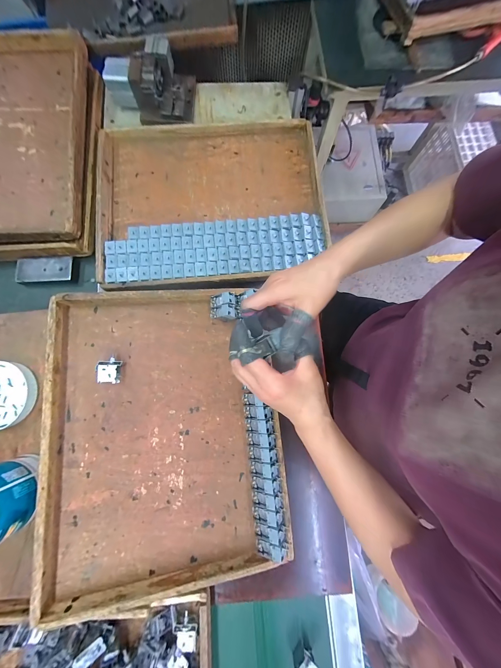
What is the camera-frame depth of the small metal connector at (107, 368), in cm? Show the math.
Opposite edges: (112, 356), (112, 384)
Real size across the line of sight ≈ 5.2 cm
Size in pixels = 384 - 356 = 28 px
Focal length ≈ 230 px
Distance = focal length × real size / size in pixels = 230 × 5.2 / 28 = 42.7 cm
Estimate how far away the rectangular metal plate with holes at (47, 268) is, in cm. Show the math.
Opposite edges: (15, 271), (72, 268)
Real size across the line of sight ≈ 12.8 cm
Size in pixels = √((72 - 15)² + (271 - 268)²) = 57 px
Distance = focal length × real size / size in pixels = 230 × 12.8 / 57 = 51.6 cm
